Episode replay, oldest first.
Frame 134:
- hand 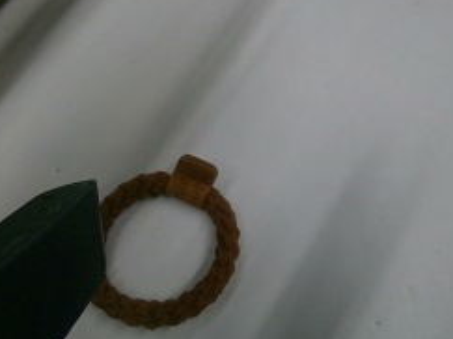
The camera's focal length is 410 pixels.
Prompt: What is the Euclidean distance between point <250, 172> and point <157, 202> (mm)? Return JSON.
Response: {"answer_mm": 37}

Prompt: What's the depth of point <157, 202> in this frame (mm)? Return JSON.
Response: {"answer_mm": 154}

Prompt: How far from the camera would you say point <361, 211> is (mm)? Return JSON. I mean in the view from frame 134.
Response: {"answer_mm": 150}

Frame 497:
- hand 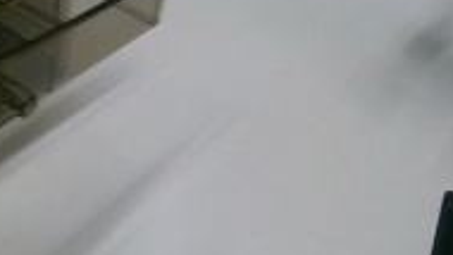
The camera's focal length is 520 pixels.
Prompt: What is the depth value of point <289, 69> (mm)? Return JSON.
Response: {"answer_mm": 390}

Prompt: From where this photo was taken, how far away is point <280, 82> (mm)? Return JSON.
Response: {"answer_mm": 376}

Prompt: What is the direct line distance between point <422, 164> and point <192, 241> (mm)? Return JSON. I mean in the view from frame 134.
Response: {"answer_mm": 94}

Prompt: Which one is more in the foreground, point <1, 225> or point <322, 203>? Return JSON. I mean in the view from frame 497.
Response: {"answer": "point <1, 225>"}

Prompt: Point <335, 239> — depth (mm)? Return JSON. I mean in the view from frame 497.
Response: {"answer_mm": 289}

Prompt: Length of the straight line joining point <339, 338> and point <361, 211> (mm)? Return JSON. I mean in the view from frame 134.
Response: {"answer_mm": 46}

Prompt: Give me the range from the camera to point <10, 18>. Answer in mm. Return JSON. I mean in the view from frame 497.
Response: {"answer_mm": 241}

